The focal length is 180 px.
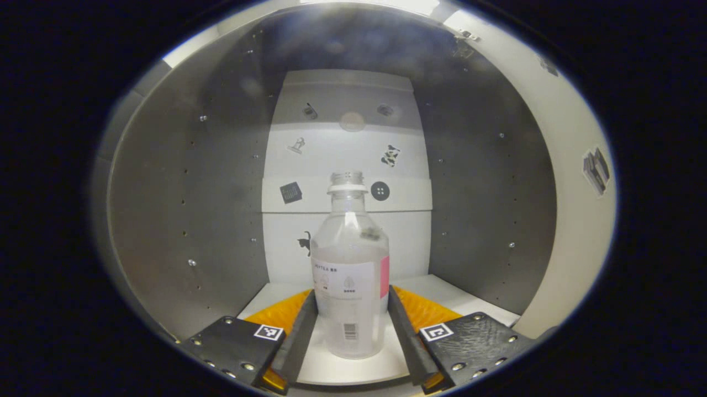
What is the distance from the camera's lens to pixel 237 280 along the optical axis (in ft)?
0.615

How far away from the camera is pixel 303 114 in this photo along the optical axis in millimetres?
358

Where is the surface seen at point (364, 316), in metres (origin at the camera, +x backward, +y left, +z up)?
(-0.101, -0.008, -0.095)

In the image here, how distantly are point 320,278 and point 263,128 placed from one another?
0.343 meters

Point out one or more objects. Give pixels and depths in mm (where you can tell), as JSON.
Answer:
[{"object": "white shelf", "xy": [442, 291], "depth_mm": 248}, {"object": "clear bottle", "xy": [351, 275]}, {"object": "open cabinet", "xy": [182, 209]}]

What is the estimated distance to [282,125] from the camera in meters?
0.349

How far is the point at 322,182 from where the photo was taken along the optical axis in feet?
1.124

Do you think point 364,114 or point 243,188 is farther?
point 364,114

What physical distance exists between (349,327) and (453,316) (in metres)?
0.075

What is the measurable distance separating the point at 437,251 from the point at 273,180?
38.1 cm

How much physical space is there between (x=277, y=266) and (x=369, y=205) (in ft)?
0.785

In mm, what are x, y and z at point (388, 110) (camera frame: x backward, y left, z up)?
(-384, -90, 259)

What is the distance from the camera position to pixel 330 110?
1.205ft

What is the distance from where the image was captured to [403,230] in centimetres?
35.0

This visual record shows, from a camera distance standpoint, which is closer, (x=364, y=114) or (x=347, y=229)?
(x=347, y=229)

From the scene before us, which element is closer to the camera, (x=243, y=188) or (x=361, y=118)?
(x=243, y=188)

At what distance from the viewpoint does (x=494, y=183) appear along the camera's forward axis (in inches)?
7.47

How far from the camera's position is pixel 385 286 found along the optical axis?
4.42 inches
